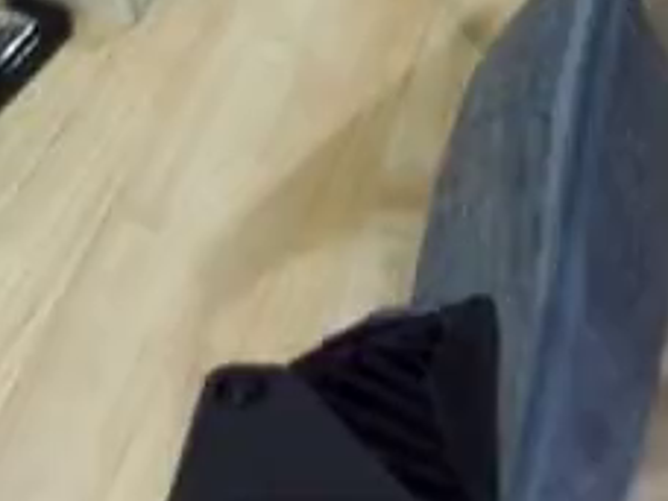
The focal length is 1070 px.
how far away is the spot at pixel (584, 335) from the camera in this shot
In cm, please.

27.1 cm or so.

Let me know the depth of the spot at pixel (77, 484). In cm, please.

It's 35.7 cm away.

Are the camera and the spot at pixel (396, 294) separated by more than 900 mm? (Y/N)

N

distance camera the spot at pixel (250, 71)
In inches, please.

Roughly 17.5 in from the viewpoint.

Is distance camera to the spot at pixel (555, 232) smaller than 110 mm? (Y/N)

N

